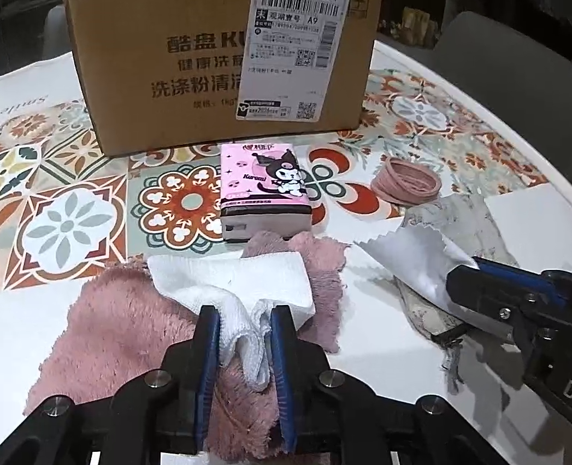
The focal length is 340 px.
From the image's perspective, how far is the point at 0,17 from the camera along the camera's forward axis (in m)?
1.780

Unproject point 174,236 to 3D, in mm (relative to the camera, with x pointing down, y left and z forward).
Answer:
(2, 67, 195)

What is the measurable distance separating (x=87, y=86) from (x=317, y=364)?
23.0 centimetres

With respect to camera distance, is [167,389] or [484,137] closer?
[167,389]

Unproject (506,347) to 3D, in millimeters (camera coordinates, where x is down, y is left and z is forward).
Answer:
(66, -132, 158)

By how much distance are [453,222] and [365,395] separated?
151 millimetres

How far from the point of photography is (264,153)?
0.213 meters

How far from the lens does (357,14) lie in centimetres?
21.2

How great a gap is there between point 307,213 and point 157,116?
0.461ft

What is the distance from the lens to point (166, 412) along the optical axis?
0.067m

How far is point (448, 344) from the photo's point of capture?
158 mm

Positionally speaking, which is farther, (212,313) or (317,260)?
(317,260)

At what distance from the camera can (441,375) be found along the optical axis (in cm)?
14.8

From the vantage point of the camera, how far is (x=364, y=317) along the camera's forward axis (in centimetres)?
16.9

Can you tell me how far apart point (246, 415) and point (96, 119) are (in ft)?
0.741

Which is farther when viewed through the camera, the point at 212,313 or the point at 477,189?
the point at 477,189

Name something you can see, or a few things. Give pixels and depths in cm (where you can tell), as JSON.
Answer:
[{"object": "pink tissue pack", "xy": [261, 186], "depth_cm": 18.9}, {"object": "cardboard box", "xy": [221, 55], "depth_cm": 21.1}, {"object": "white gauze towel", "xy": [233, 282], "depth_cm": 14.9}, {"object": "grey chair", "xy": [521, 88]}, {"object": "pink fluffy cloth", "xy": [118, 329], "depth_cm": 13.4}]

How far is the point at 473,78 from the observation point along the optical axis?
0.461 metres
